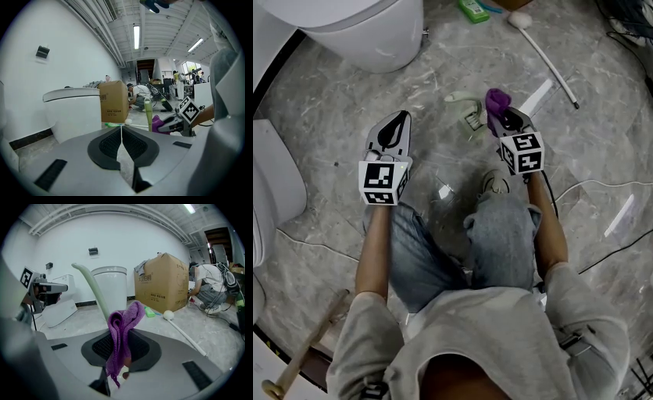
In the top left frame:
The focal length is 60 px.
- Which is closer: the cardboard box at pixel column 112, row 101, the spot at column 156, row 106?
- The cardboard box at pixel column 112, row 101, it seems.
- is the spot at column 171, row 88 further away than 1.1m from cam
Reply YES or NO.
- YES.
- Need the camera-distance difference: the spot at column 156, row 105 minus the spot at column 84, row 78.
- 0.670m more distance.
